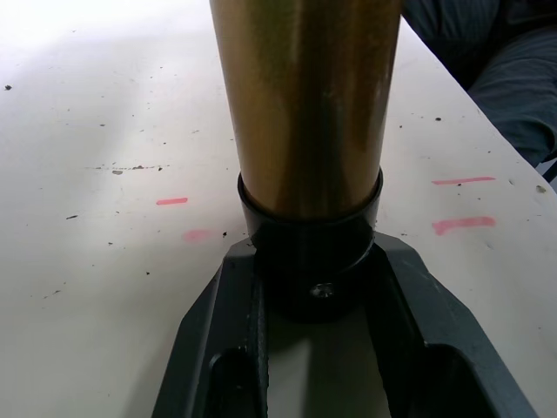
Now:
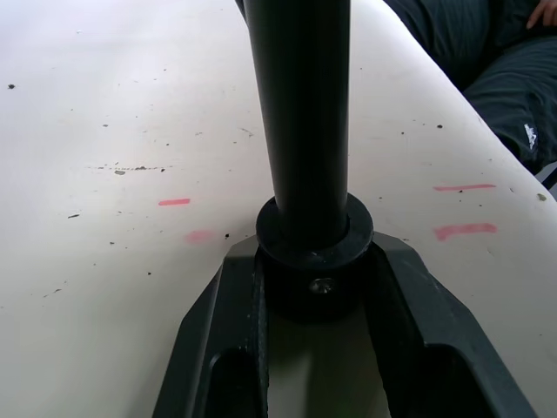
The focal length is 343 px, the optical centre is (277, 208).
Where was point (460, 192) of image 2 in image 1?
[459, 185]
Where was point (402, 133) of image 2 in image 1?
[400, 127]
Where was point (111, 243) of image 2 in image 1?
[110, 243]
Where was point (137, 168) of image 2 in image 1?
[135, 167]
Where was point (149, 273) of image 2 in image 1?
[147, 273]
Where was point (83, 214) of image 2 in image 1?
[81, 215]
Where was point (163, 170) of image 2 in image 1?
[160, 169]
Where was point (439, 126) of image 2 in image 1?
[438, 119]
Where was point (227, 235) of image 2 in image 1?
[225, 233]
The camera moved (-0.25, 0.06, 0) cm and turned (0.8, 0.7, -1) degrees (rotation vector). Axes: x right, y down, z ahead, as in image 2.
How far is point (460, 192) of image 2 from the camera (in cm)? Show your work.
In image 1: (459, 185)
Lens distortion: small
Without the rotation = (459, 185) rotated by (-0.8, -0.7, 1) degrees = (454, 193)
Parallax in x = 454 − 460 = -6 px, too small to triangulate
Depth by eye ≈ 12.2 cm
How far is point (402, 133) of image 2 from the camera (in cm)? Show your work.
In image 1: (400, 127)
Lens distortion: small
Without the rotation = (400, 127) rotated by (-0.8, -0.7, 1) degrees = (396, 134)
Parallax in x = 396 − 402 = -6 px, too small to triangulate
Depth by eye ≈ 14.7 cm
